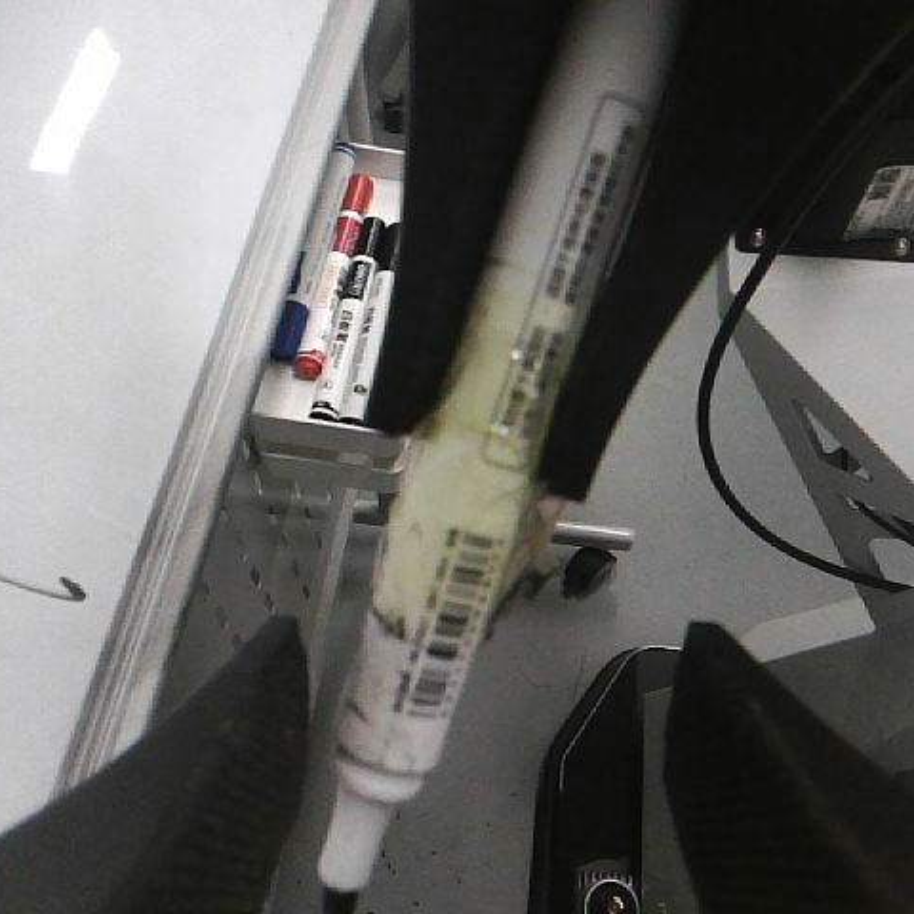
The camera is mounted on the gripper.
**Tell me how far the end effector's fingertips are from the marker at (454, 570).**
2.3 cm

